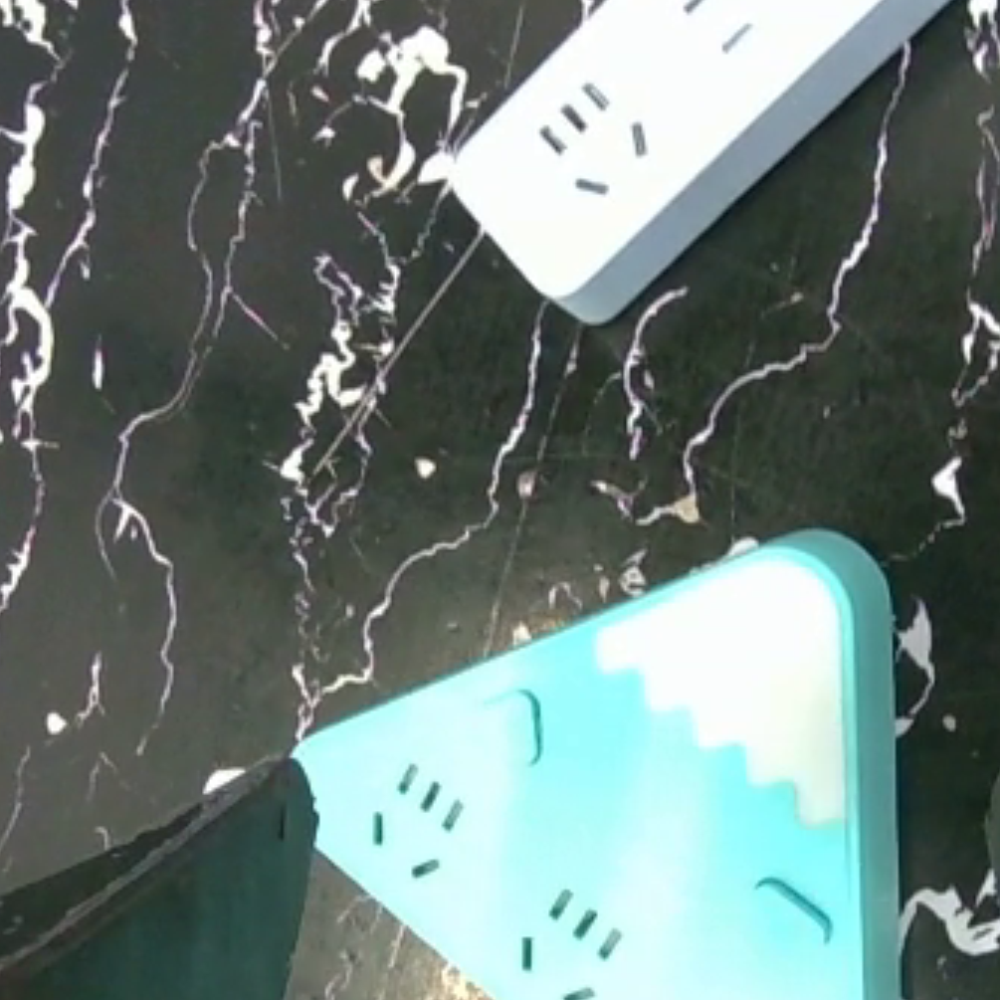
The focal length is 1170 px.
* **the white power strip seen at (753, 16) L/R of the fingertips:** right
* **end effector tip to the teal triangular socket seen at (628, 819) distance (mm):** 78
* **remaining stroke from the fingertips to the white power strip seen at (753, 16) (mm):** 169
